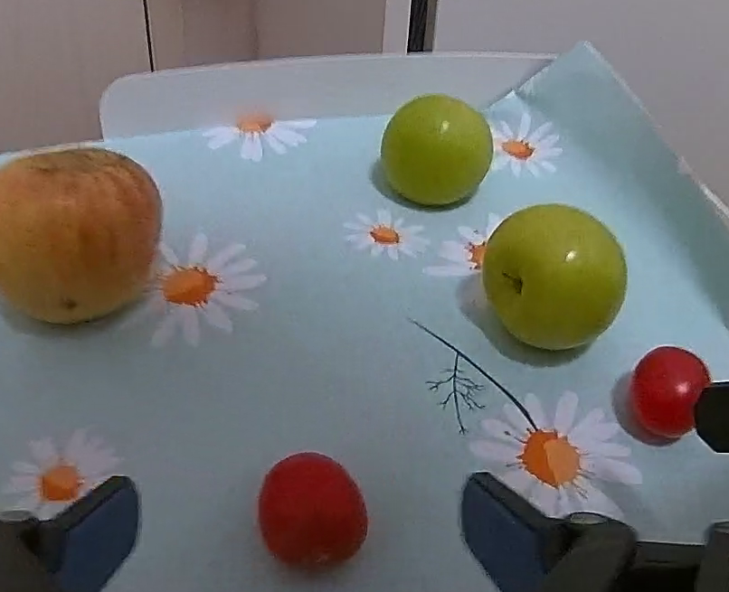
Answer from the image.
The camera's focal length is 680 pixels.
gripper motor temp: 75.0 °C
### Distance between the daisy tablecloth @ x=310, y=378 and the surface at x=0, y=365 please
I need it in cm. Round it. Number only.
12

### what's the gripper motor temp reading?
75.0 °C

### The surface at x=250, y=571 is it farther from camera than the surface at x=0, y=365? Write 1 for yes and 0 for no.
0

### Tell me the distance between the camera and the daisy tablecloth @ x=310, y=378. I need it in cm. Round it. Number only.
24

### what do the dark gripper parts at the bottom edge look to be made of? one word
Plastic

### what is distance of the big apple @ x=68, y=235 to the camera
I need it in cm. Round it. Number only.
21

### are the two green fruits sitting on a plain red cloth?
No, they're on a light blue cover with a daisy print.

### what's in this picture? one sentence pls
Several red, green and yellow-orange round fruits sit on a light blue surface with a daisy print, with dark gripper parts at the bottom and right edges.

